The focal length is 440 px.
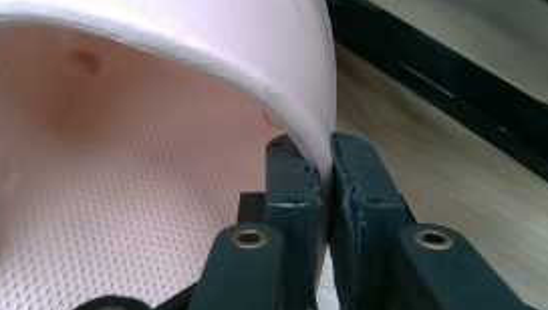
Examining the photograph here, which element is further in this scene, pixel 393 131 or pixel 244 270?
pixel 393 131

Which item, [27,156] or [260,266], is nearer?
[260,266]

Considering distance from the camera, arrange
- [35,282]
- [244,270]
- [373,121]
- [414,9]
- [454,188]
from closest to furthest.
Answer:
[244,270] → [35,282] → [454,188] → [373,121] → [414,9]

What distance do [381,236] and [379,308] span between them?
1.4 cm

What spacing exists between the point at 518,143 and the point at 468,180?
29mm

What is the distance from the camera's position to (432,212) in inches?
7.72

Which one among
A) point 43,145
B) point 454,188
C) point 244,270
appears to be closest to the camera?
point 244,270

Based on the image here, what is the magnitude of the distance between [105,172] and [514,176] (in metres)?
0.180

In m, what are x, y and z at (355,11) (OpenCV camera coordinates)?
(0.046, -0.082, 0.246)

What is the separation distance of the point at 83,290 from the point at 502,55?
9.18 inches

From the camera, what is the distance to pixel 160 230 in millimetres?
160

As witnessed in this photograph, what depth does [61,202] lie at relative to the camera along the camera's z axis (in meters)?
0.158

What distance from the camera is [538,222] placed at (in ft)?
0.630

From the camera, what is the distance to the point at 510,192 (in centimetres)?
19.9

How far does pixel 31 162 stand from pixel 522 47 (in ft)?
0.819

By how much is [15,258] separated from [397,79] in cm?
18.9

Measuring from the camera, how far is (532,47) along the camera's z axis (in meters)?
0.241

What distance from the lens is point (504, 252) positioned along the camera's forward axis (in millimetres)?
186

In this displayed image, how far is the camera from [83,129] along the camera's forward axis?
0.170 m

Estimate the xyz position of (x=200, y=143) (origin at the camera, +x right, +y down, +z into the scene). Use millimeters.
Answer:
(-29, -4, 173)

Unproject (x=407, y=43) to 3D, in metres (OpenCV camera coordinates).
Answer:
(0.072, -0.060, 0.232)

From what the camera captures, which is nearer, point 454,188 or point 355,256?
point 355,256

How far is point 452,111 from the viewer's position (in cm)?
21.8
